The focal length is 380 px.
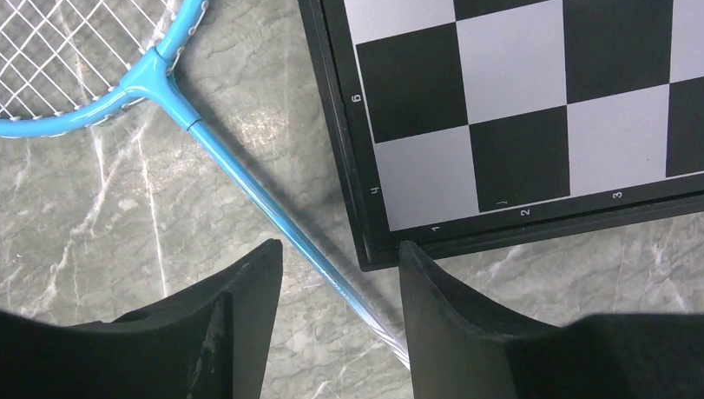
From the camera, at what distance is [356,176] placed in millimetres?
147

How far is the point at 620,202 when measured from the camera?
150 millimetres

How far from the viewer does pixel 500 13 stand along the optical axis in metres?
0.13

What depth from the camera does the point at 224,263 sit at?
0.18m

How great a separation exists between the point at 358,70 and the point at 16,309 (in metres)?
0.21

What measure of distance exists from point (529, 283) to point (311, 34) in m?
0.15

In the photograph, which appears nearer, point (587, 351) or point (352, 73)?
point (587, 351)

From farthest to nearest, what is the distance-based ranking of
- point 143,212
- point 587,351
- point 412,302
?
1. point 143,212
2. point 412,302
3. point 587,351

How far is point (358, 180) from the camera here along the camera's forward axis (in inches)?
5.81

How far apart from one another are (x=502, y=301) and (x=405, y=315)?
84 millimetres

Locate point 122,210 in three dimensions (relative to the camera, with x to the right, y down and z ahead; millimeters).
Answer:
(-108, 5, 176)

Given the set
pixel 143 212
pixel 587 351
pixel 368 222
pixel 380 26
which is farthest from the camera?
pixel 143 212

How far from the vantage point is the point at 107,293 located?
0.19 meters

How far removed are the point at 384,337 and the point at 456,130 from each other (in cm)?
11.0

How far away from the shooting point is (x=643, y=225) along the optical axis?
0.553 ft

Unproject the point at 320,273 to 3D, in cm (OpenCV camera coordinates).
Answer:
(-1.5, 3.4, 17.4)

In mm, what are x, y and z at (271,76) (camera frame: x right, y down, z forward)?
(-34, -51, 156)

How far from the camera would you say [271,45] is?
15.2 centimetres

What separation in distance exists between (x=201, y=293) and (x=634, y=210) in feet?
0.53

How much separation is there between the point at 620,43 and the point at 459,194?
76mm

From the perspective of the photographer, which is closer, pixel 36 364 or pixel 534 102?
pixel 36 364

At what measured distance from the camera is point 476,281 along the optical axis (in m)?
0.18

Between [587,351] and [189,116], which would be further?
[189,116]
